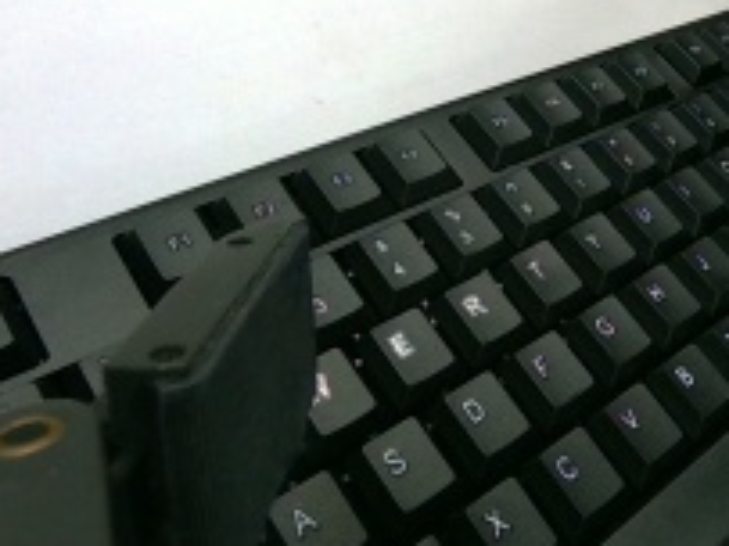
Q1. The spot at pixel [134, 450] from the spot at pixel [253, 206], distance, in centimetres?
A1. 9.8 cm

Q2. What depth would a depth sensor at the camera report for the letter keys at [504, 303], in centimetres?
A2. 16.5 cm

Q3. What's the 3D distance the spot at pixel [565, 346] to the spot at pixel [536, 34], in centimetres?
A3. 13.8 cm

